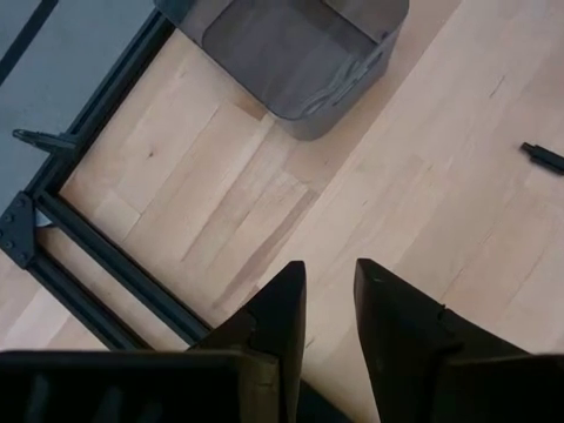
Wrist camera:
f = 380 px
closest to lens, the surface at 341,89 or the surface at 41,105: the surface at 341,89
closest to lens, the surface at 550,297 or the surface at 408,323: the surface at 408,323
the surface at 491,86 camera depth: 34.1 cm
